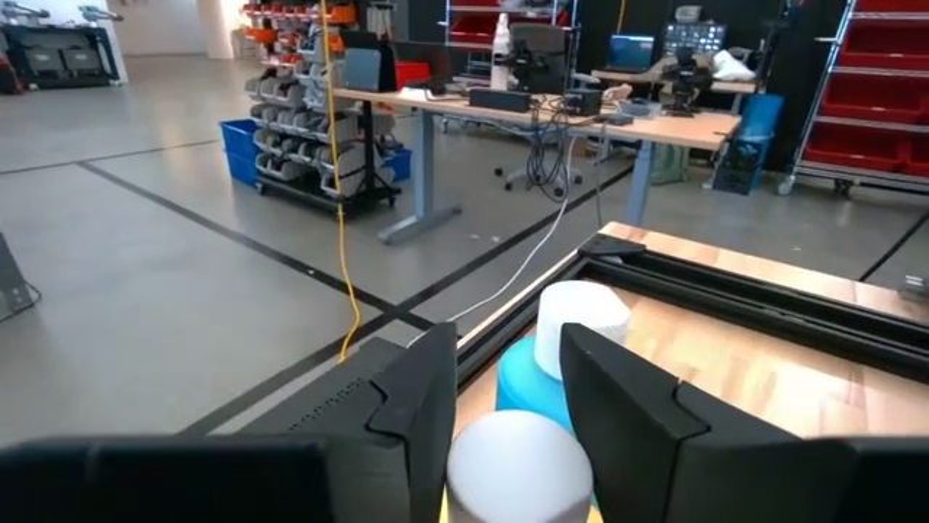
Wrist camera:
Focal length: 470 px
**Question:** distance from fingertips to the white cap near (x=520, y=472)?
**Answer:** About 3.2 cm straight-line.

